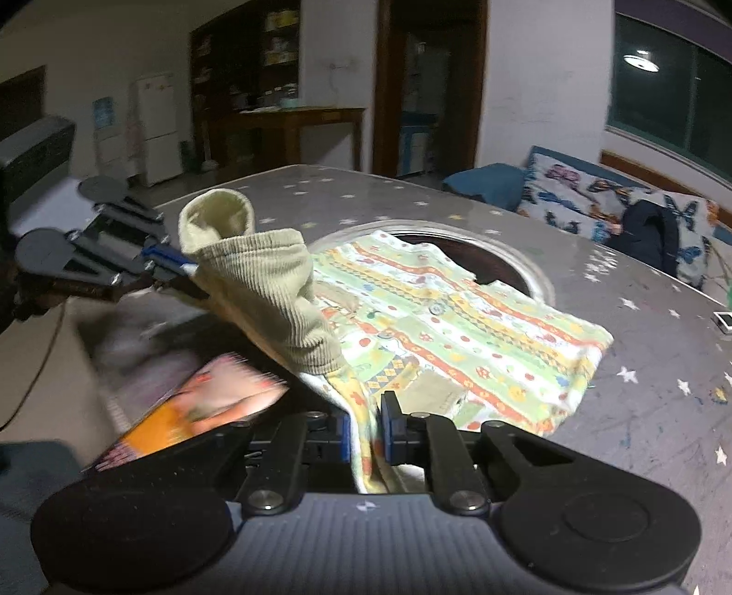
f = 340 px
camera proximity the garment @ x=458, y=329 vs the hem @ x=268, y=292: The hem.
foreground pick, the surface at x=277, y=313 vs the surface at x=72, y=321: The surface at x=277, y=313.
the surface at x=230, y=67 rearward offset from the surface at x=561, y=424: 2853 millimetres.
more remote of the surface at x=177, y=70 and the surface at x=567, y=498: The surface at x=177, y=70.
